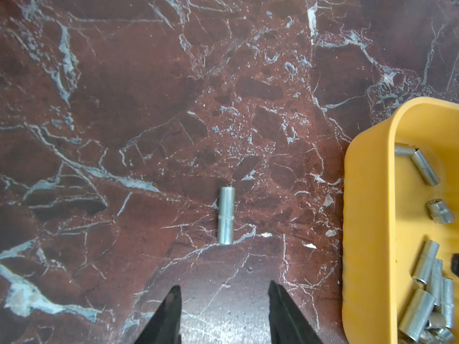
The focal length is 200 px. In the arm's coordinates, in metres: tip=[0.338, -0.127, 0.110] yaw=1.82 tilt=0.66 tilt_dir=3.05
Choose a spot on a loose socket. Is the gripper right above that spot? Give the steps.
Loose socket: pixel (226, 216)
Where the gripper would land: (199, 252)
Error right in the picture ≈ 0.021 m
Error up in the picture ≈ 0.031 m
Picture right, in the arm's axes = (cos(yaw), sin(yaw)) = (cos(1.82), sin(1.82)) = (-0.247, 0.969)
Picture up, in the arm's axes = (-sin(yaw), cos(yaw)) = (-0.969, -0.247)
Move = error right × picture right + error up × picture up = 0.021 × (-0.247, 0.969) + 0.031 × (-0.969, -0.247) = (-0.035, 0.013) m
Goal = tip + move = (0.338, -0.127) + (-0.035, 0.013) = (0.303, -0.114) m
Length of the move = √((-0.035)² + 0.013²) = 0.037 m
Lined up (within 0.02 m)? 0.037 ≥ 0.02, so no
